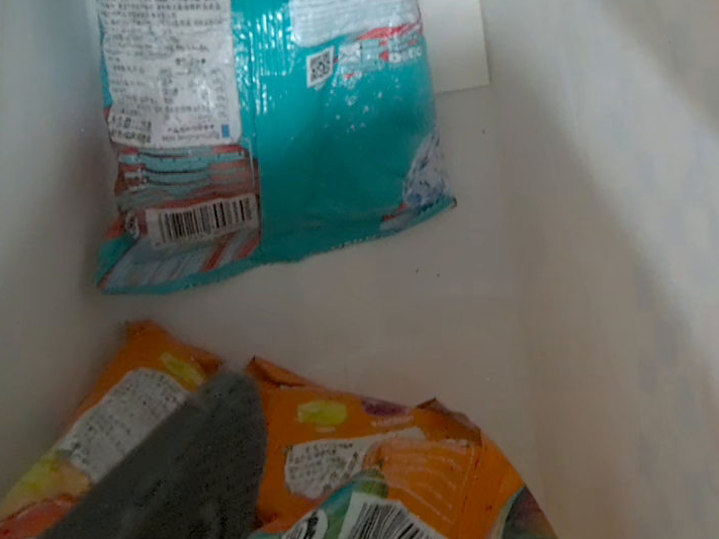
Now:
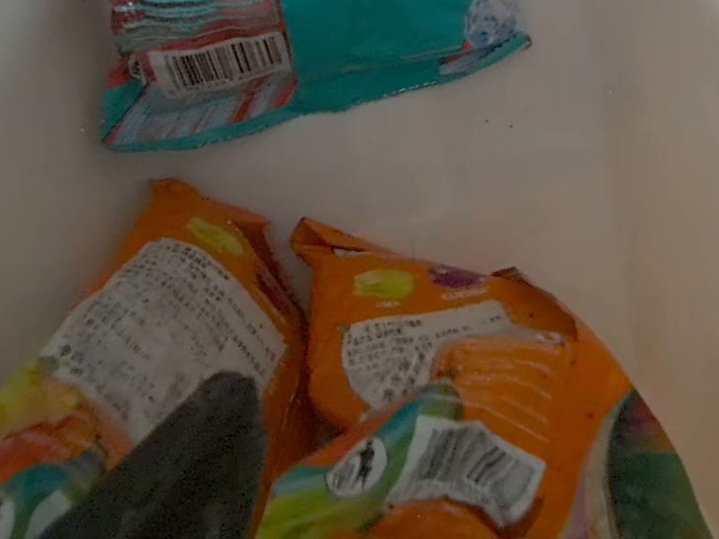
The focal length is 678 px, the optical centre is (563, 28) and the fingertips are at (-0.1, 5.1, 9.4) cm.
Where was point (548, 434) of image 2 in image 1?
[453, 518]
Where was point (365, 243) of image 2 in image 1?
[306, 380]
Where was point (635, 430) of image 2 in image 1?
[525, 519]
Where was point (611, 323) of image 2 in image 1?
[511, 439]
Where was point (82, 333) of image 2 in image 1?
[86, 435]
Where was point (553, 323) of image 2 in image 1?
[462, 435]
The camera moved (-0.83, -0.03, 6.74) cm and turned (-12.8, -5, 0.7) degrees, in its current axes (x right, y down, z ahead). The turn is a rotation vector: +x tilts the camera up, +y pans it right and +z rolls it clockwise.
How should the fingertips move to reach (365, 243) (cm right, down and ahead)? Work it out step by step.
In image 1: (306, 380)
Lens distortion: small, but non-square pixels can throw off triangulation
Estimated depth ≈ 23.0 cm
Right of the camera ≈ -6.7 cm
Down from the camera ≈ 6.8 cm
Offset = (right, down, depth) - fingertips = (-6.7, 6.8, 23.0) - (-0.1, 5.1, 9.4) = (-6.6, 1.7, 13.6) cm
Between the fingers? no
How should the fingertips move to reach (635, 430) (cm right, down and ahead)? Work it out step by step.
In image 1: (525, 519)
Lens distortion: small
With the camera's turn undone = (525, 519) rotated by (12.8, 5, -0.7) degrees = (590, 317)
Disparity in y = 317 - 430 = -113 px
Pixels from centre = 317 - 28 = 289 px
Depth = (focal length · move down - pixels from centre · move ahead) / disparity = (678 · (-0.03) - 289 · 6.74) / (-113) = (-20.34 - 1947.86) / (-113) = -1968.2 / (-113) = 17.4 cm
Right of the camera ≈ 1.9 cm
Down from the camera ≈ 9.6 cm
Offset = (right, down, depth) - fingertips = (1.9, 9.6, 17.4) - (-0.1, 5.1, 9.4) = (2.0, 4.5, 8.0) cm
Between the fingers? no
